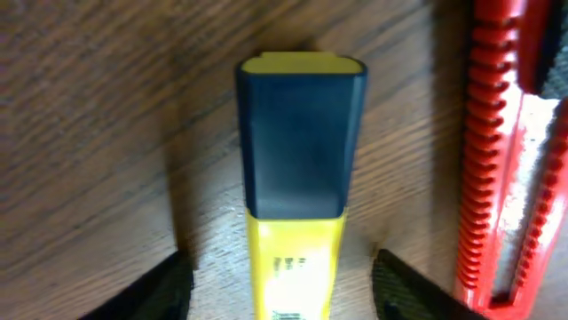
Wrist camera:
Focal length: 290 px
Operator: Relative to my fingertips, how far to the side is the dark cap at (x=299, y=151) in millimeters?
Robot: 4 millimetres to the right
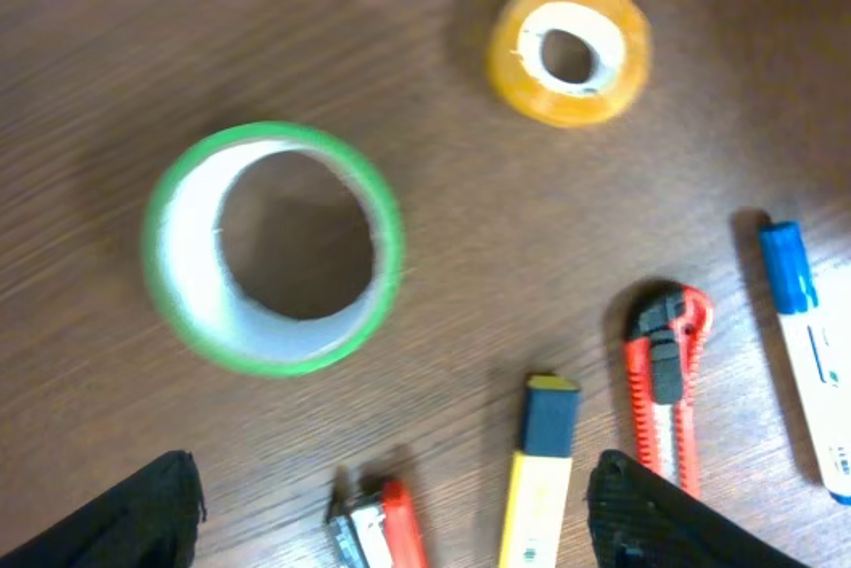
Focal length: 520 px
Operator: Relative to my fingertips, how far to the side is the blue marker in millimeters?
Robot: 179 millimetres to the right
